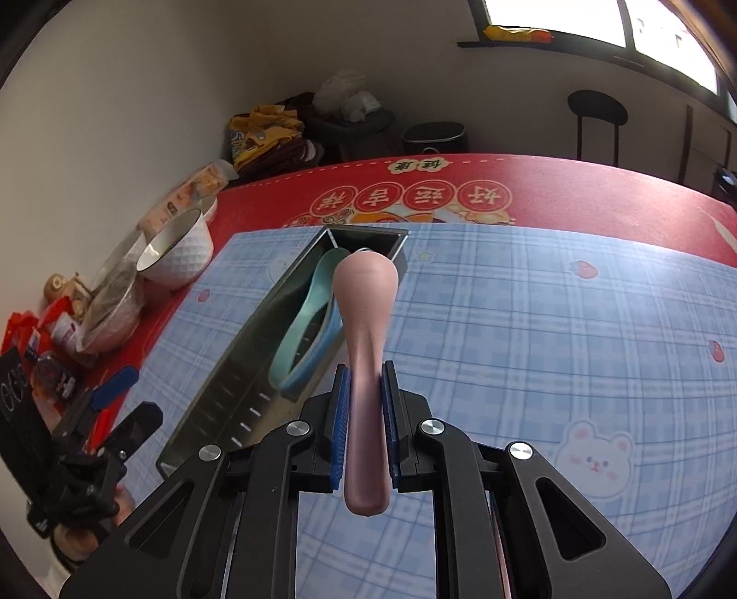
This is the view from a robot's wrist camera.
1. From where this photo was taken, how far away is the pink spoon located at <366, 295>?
Its depth is about 13.9 cm.
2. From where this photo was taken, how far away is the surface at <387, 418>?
Its depth is about 8.7 cm.
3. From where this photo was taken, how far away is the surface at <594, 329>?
Its depth is about 17.0 cm.
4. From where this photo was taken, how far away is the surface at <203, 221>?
Its depth is about 38.9 cm.
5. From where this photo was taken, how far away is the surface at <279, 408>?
Its depth is about 21.3 cm.
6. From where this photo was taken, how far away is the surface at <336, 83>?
Its depth is about 75.4 cm.
